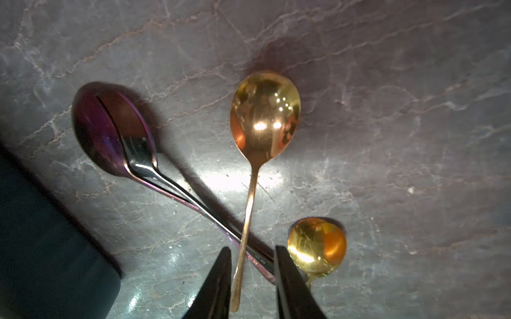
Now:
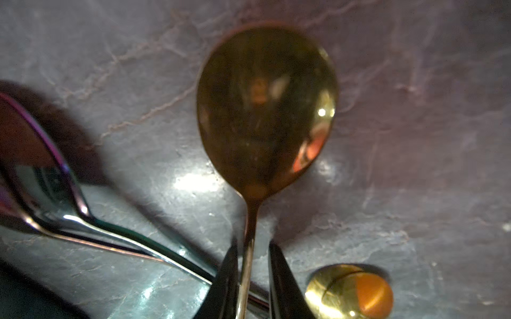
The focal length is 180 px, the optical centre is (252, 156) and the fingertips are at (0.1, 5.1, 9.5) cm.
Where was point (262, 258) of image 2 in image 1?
[259, 211]
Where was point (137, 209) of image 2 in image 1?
[180, 170]
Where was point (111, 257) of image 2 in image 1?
[152, 209]
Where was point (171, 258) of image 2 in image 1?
[200, 205]
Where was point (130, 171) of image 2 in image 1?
[180, 143]
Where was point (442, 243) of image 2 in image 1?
[374, 201]
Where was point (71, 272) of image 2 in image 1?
[118, 222]
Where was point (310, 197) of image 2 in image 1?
[290, 166]
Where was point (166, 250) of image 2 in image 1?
[197, 200]
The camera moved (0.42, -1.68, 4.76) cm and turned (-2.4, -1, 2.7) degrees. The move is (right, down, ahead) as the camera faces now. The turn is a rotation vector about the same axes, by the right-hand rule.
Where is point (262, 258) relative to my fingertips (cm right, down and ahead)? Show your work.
Match in image 1: (259, 211)
Lens distortion: small
Without the rotation = (259, 211) rotated by (2.4, 1, -2.7) degrees = (264, 202)
Parallax in y = 202 - 258 = -56 px
Pixels from centre = 202 - 156 = 46 px
Depth = (focal length · move down - pixels from centre · move ahead) / parallax = (180 · (-1.68) - 46 · 4.76) / (-56) = (-302.4 - 218.96) / (-56) = -521.36 / (-56) = 9.3 cm
Right of the camera ≈ 0.5 cm
Down from the camera ≈ 4.9 cm
Offset = (right, down, depth) - fingertips = (0.5, 4.9, 9.3) - (0.1, 5.1, 9.5) = (0.4, -0.2, -0.2) cm
Between the fingers? yes
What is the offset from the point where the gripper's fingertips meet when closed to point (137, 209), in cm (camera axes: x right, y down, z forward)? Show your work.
Match in image 1: (180, 170)
Lens distortion: small
Without the rotation = (180, 170) rotated by (2.4, 1, -2.7) degrees = (184, 166)
Parallax in x = 184 - 137 = 47 px
Pixels from centre = 184 - 252 = -68 px
Depth = (focal length · move right - pixels from centre · move ahead) / parallax = (180 · 0.42 - (-68) · 4.76) / 47 = (75.6 - (-323.68)) / 47 = 399.28 / 47 = 8.5 cm
Right of the camera = (x - centre x) · depth / focal length = (137 - 252) · 8.5 / 180 = -5.4 cm
Down from the camera = (y - centre y) · depth / focal length = (209 - 156) · 8.5 / 180 = 2.5 cm
Offset = (right, down, depth) - fingertips = (-5.4, 2.5, 8.5) - (0.1, 5.1, 9.5) = (-5.5, -2.6, -1.0) cm
Between the fingers? no
